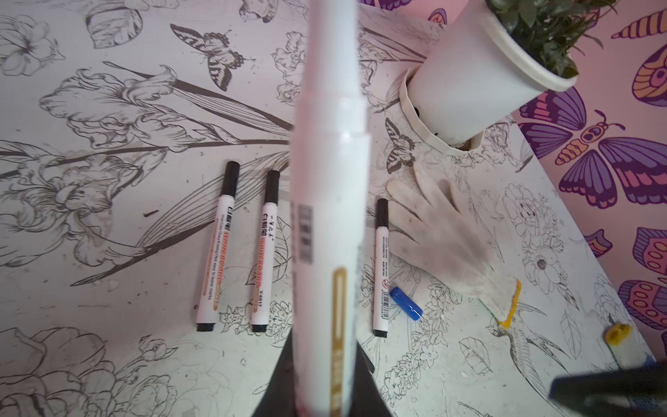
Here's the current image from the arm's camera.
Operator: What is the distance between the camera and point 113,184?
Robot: 193 mm
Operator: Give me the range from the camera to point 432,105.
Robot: 338 mm
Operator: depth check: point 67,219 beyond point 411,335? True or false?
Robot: false
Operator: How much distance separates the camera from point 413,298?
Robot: 260 mm
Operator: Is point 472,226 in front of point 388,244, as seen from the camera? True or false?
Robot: false
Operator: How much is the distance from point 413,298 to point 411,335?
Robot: 36 mm
